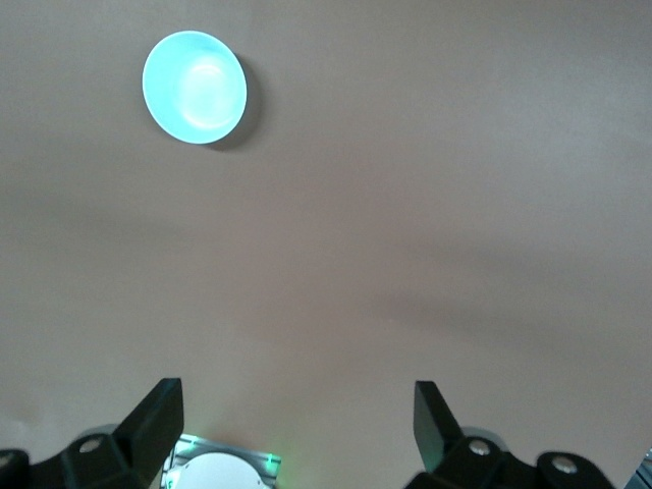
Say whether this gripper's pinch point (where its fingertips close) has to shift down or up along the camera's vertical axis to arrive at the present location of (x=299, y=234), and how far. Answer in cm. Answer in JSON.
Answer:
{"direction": "up", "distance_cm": 7.5}

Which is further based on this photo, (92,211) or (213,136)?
(92,211)

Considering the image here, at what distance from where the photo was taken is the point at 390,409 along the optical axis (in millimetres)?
634

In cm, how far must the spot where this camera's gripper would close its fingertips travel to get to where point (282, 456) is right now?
59.6

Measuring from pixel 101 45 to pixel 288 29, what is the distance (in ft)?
0.754

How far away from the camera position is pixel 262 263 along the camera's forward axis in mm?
560

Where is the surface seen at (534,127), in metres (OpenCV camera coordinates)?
(0.258, -0.149, 0.491)

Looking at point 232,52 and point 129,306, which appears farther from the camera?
point 129,306

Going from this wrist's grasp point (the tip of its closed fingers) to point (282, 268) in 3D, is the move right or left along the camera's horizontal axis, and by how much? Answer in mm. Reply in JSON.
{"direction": "left", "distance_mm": 54}

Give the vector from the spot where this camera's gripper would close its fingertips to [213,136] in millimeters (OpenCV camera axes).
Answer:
(-130, -194, 317)

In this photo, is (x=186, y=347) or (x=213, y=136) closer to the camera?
(x=213, y=136)

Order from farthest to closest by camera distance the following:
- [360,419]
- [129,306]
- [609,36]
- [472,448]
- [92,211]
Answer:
[360,419]
[129,306]
[92,211]
[609,36]
[472,448]

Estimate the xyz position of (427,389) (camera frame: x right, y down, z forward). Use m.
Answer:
(0.035, 0.051, 0.138)

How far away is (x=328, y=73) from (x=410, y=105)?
107mm

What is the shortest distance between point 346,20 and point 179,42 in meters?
0.194

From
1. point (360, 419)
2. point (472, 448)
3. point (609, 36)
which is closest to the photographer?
point (472, 448)

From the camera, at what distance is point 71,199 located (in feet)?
1.761

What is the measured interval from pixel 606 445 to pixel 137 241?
81.0 cm

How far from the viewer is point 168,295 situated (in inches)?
22.85

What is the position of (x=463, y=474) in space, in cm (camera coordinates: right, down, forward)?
(3.3, 5.5, 9.5)

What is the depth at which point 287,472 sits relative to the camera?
2.242ft

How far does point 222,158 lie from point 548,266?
471 millimetres

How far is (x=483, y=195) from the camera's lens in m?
0.520

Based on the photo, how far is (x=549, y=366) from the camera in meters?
0.601

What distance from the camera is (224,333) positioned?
598 millimetres

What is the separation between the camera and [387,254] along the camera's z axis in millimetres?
550

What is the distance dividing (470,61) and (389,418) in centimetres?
53.5
